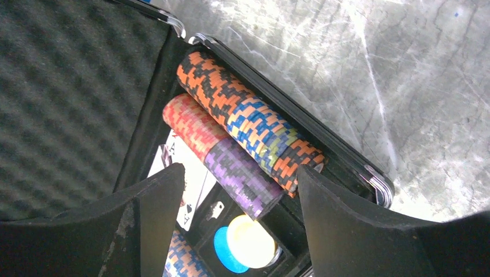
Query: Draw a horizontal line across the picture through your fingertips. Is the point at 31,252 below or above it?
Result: below
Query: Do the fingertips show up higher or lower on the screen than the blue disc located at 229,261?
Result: higher
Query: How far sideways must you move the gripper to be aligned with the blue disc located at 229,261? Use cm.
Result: 1.6 centimetres left
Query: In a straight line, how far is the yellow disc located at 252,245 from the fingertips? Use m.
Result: 0.115 metres
